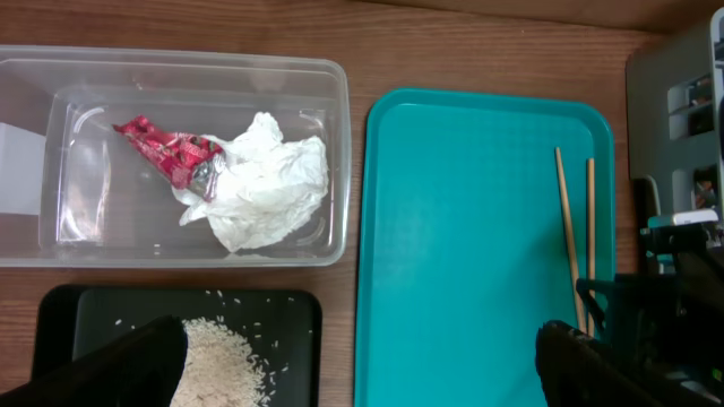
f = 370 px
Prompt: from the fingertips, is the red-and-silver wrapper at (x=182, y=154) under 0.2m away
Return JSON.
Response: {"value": false}

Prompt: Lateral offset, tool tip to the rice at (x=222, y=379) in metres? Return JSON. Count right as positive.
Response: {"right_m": -0.149}

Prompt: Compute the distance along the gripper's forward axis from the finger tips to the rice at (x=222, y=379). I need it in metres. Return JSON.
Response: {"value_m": 0.195}

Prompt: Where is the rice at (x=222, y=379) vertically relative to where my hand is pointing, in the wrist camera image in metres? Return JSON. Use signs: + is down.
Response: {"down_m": 0.264}

